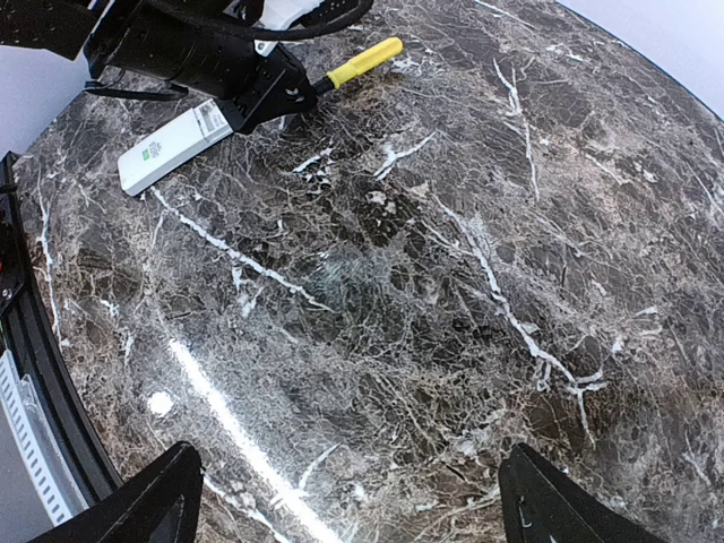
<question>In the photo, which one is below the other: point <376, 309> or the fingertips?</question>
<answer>The fingertips appear below point <376, 309> in the photo.</answer>
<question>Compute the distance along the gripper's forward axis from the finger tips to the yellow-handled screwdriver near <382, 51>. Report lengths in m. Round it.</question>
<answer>It's 0.33 m.</answer>
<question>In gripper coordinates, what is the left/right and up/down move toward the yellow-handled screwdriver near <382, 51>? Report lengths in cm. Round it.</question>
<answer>You'd move 3 cm to the right and 14 cm up.</answer>
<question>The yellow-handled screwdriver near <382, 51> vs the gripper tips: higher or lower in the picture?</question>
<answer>The yellow-handled screwdriver near <382, 51> is higher in the picture.</answer>
